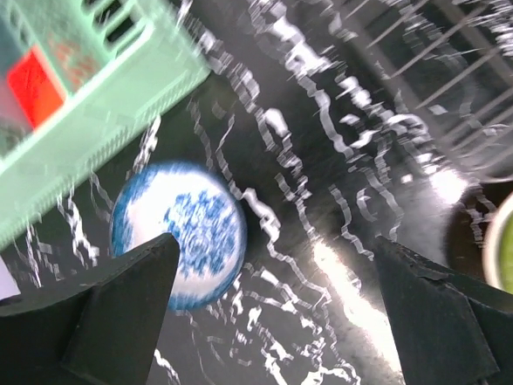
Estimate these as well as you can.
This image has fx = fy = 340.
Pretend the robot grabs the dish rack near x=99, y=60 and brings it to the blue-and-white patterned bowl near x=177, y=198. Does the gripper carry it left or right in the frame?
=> right
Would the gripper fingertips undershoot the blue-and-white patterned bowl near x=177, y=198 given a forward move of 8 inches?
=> No
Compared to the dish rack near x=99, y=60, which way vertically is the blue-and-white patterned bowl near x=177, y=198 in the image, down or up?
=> down
